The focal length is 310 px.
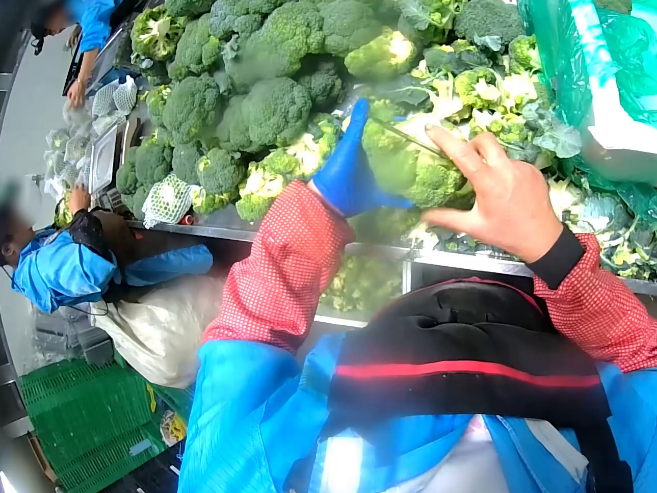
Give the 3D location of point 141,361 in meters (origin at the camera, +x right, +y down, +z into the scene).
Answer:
(-0.759, 0.422, 1.015)

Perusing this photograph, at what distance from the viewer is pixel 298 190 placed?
335mm

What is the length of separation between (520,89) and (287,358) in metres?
0.445

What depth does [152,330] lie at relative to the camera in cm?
104.2

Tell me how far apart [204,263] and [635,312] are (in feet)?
4.150

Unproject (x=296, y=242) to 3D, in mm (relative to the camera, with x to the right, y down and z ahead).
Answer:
(-34, -4, 328)

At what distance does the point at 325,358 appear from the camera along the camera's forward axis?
0.266 metres

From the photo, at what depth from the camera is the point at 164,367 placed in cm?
100.7

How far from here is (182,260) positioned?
3.612ft

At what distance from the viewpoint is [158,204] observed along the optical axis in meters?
0.745

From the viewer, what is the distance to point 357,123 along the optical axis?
1.009ft

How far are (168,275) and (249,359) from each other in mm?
994

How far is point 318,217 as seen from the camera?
323 mm

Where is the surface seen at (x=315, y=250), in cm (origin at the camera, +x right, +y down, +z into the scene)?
(-1.3, 0.4, 32.9)

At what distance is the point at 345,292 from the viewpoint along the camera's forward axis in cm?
131.2
